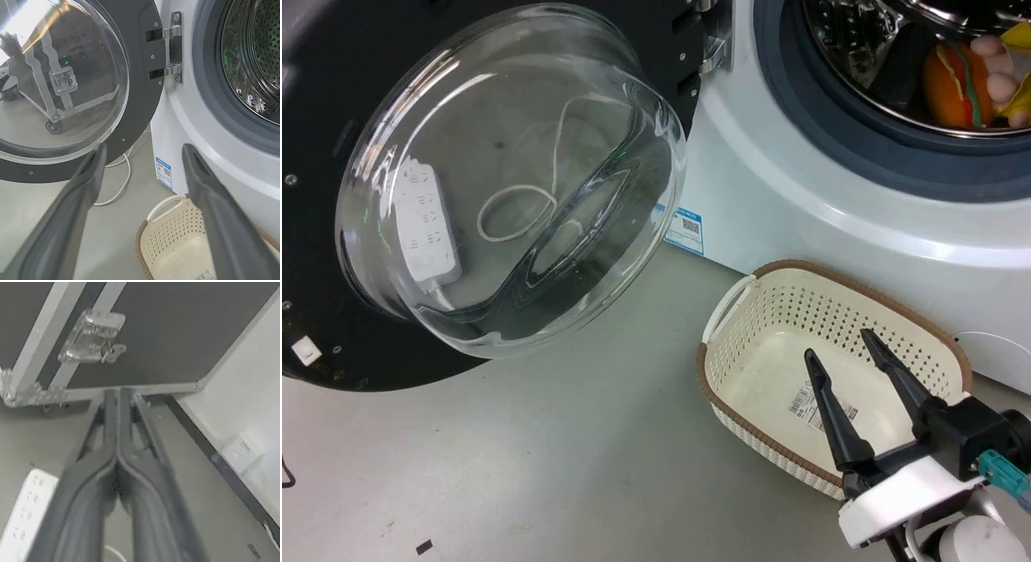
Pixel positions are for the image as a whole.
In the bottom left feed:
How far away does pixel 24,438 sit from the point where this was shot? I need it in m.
0.976m.
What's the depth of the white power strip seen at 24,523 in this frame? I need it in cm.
78.4cm.
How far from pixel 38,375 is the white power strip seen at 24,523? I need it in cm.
30.4cm.
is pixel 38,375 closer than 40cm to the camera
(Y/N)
N.
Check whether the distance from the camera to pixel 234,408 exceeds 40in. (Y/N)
Y.
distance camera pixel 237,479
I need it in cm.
129.3cm.
